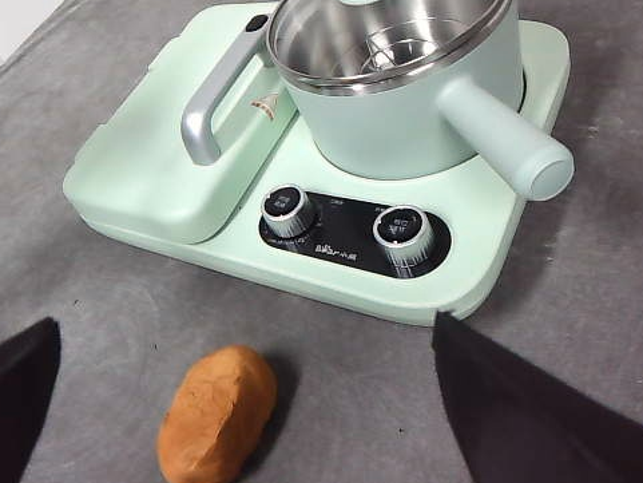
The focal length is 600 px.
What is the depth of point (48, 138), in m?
0.755
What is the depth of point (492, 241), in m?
0.350
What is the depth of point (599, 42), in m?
0.487
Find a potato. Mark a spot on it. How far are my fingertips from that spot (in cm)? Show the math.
Where the fingertips would meet: pixel (250, 335), depth: about 12.3 cm
Potato: pixel (225, 399), depth: about 36.8 cm
Ahead = object depth - fingertip depth = 36.8 - 12.3 = 24.5 cm
Right of the fingertips: about -1.4 cm
Down from the fingertips: about 9.8 cm
Straight-line distance = sqrt(ahead^2 + right^2 + down^2) = sqrt(24.5^2 + (-1.4)^2 + 9.8^2) = 26.4 cm
